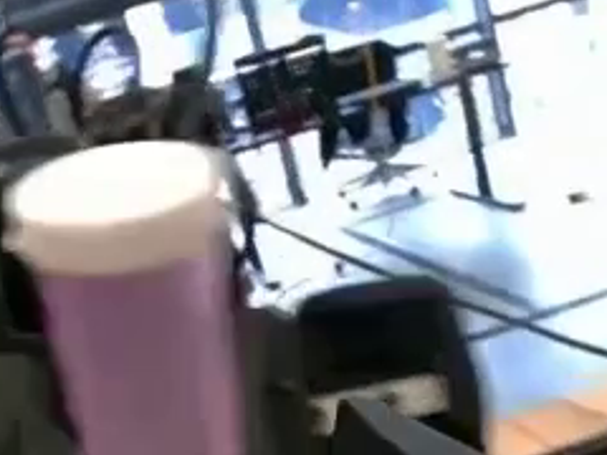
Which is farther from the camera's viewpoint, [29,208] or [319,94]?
[319,94]

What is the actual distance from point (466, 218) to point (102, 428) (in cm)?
460.0

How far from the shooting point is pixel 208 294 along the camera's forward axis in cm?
10.0

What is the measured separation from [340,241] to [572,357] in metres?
1.869

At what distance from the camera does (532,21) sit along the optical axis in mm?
4920

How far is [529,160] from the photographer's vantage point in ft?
16.215

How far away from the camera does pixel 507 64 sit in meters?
4.917

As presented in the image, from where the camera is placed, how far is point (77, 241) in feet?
0.302

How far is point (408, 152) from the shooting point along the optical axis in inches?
196.04

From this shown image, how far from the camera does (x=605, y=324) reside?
119.59 inches

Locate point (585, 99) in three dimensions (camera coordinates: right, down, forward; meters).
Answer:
(1.470, -0.672, 4.963)

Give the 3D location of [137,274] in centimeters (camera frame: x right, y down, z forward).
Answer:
(-1.9, 0.5, 9.4)

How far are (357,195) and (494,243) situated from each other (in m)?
1.080

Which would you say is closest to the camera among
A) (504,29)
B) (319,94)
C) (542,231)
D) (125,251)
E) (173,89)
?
(125,251)

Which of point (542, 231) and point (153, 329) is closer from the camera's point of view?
point (153, 329)

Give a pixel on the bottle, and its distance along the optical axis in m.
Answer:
(147, 370), 0.100 m

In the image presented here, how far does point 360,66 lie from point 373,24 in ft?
1.683

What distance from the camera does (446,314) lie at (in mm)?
220
